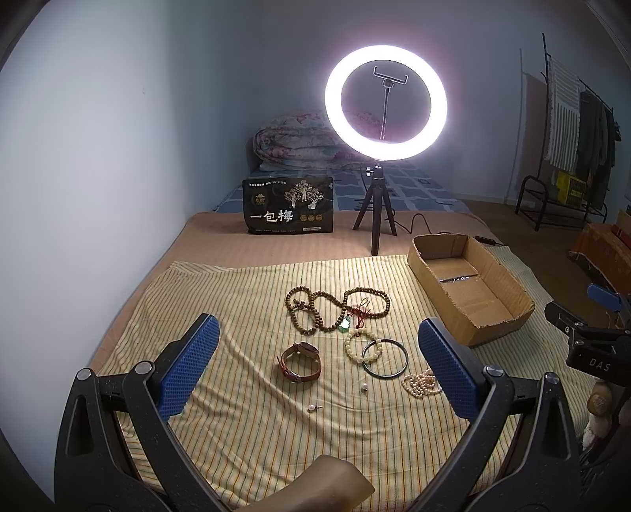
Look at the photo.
<question>If I'm looking through this camera, how far away is the black printed bag at x=290, y=205?</question>
<answer>62.2 cm</answer>
<question>need distance the black printed bag at x=290, y=205 to the green pendant at x=345, y=324</question>
<answer>35.6 cm</answer>
<question>So how far away from us is the striped yellow cloth at x=245, y=299 in this picture?</question>
<answer>43.6 cm</answer>
